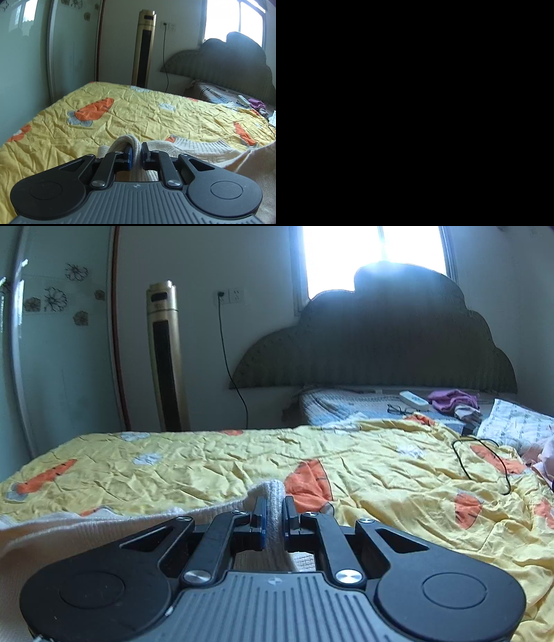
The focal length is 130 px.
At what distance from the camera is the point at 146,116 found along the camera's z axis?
43.6 centimetres

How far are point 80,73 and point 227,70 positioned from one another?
1.651 metres

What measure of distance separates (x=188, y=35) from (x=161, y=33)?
307 mm

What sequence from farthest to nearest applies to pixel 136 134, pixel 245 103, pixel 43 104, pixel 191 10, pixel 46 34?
pixel 191 10
pixel 245 103
pixel 43 104
pixel 46 34
pixel 136 134

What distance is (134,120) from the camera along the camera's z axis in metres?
0.401

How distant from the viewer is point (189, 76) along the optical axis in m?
1.329

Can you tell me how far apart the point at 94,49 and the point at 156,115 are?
3.990ft

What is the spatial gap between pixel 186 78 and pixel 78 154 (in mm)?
1382

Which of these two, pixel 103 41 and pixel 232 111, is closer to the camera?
pixel 232 111

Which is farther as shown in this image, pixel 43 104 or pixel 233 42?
pixel 233 42

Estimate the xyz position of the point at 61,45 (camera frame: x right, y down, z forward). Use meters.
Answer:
(-0.537, -0.496, 0.709)

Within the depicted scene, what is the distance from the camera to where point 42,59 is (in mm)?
601

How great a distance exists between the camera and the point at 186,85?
137.7cm

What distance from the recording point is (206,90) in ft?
3.357

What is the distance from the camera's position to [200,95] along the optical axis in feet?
3.477

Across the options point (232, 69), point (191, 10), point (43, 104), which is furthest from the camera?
point (232, 69)

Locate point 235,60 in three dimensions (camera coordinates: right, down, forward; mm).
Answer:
(1215, -660, 1125)

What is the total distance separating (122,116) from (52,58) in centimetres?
67.5

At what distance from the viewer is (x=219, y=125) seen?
0.442 meters

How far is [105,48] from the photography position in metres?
1.324

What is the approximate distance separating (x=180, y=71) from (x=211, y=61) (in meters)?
0.399

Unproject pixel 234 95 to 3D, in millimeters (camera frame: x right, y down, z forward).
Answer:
(1082, -214, 1110)

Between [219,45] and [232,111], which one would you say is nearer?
[232,111]
